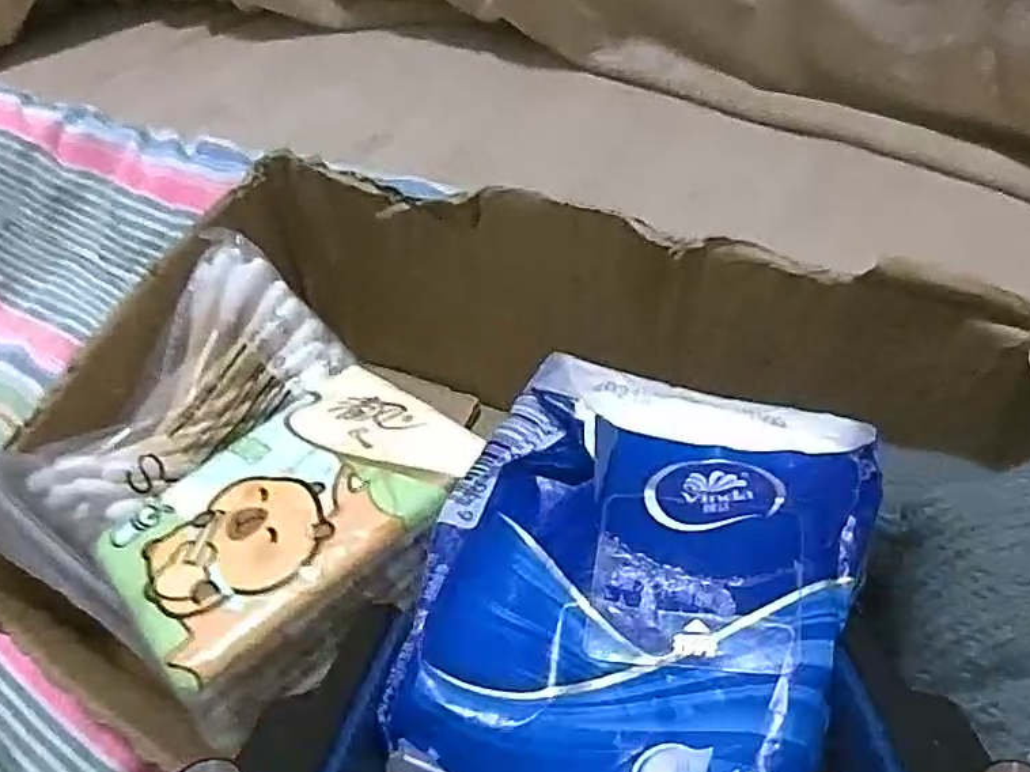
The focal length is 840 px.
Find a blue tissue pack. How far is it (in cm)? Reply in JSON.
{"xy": [610, 677], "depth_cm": 9.9}
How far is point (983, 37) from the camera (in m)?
0.281
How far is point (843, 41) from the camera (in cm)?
31.1
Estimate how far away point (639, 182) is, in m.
0.323
